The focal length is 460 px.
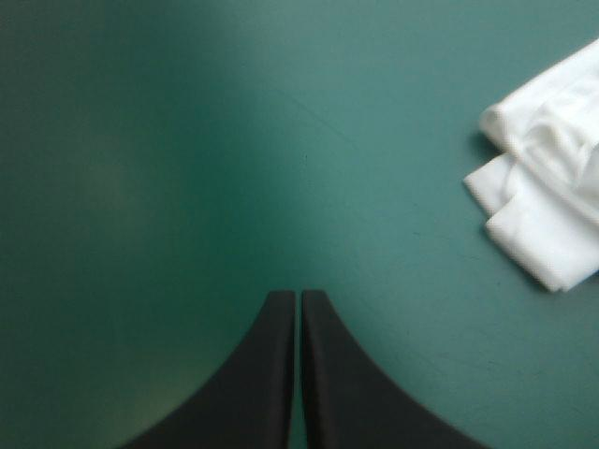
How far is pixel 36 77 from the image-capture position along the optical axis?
457 millimetres

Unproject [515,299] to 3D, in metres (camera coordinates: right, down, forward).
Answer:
(0.161, 0.072, 0.342)

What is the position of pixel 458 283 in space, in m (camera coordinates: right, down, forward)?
(0.122, 0.062, 0.350)

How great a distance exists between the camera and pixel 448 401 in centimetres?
33.1

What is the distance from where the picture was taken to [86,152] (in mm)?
426

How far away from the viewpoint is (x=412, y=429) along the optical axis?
0.062 meters

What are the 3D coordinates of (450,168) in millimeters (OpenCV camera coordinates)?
(125, -26, 374)

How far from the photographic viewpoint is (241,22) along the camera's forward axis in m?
0.441

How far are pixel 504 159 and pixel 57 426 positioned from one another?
40.6 cm

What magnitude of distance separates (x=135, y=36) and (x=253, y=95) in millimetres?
138

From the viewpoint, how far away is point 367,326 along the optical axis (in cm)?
35.1

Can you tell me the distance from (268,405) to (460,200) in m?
0.328

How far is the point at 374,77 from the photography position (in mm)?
406

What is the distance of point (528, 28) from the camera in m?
0.397

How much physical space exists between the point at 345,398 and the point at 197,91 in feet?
1.289

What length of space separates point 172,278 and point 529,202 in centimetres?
28.6

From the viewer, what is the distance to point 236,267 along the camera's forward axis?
1.239ft

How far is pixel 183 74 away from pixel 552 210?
333mm
